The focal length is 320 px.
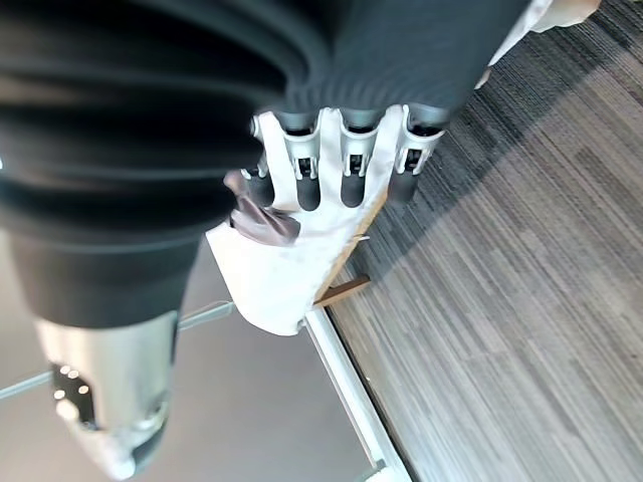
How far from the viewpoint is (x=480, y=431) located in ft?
3.658

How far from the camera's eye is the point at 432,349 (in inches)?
47.41

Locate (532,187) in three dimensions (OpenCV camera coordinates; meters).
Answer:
(0.503, -0.154, 0.706)

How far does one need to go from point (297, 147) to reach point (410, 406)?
1613mm

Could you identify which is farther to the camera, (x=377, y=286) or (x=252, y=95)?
(x=377, y=286)

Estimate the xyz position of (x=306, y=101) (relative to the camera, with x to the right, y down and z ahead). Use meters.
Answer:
(0.000, -0.040, 0.083)

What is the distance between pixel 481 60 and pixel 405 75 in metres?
0.019

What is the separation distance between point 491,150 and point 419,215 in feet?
1.002

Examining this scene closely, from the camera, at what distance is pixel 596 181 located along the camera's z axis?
604mm

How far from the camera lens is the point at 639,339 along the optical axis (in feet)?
2.037

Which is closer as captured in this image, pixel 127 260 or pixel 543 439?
pixel 127 260

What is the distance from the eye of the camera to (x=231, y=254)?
0.742m

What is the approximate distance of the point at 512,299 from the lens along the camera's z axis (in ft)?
2.756

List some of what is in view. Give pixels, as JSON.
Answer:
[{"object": "grey garment", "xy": [262, 223]}]

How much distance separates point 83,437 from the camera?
0.290ft

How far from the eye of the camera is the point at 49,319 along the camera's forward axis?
0.070 meters

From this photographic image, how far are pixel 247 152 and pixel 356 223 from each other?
0.625 meters

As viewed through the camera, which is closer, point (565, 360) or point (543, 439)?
point (565, 360)
